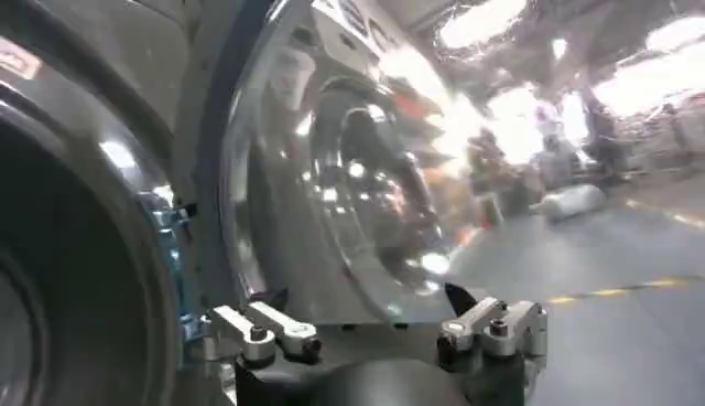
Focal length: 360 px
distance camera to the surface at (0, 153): 28 cm
